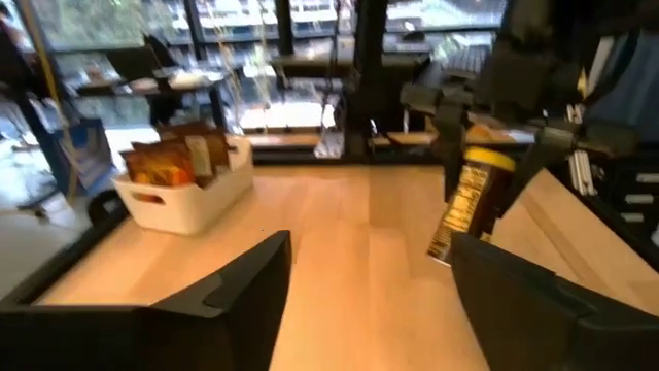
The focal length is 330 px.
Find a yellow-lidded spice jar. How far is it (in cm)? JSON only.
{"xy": [470, 215], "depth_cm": 28.6}
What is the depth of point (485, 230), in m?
0.291
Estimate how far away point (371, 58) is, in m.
0.553
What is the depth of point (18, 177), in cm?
279.2
